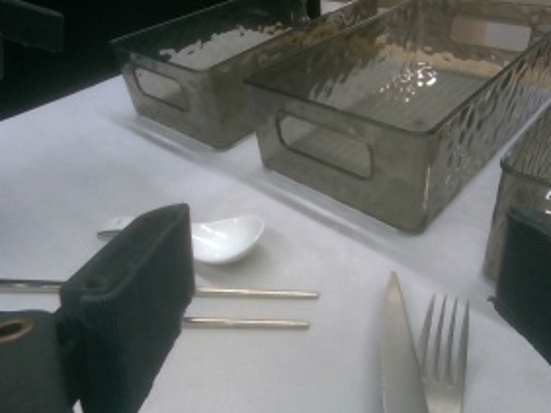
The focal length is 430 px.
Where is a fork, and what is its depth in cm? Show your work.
Pixel: (442, 355)
Endpoints: (420, 364), (466, 367)
Size in the image = √((466 − 420)² + (367 − 364)²) = 46 px
Actual size ≈ 2.2 cm
Distance = focal length × actual size / size in the image = 430 × 2.2 / 46 = 20.6 cm
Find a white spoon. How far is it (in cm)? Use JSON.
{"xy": [225, 239], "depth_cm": 28.5}
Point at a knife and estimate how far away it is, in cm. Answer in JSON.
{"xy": [403, 390], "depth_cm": 19.0}
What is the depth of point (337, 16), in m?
0.434
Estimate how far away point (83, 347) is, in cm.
6.4
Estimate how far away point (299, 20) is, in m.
0.581
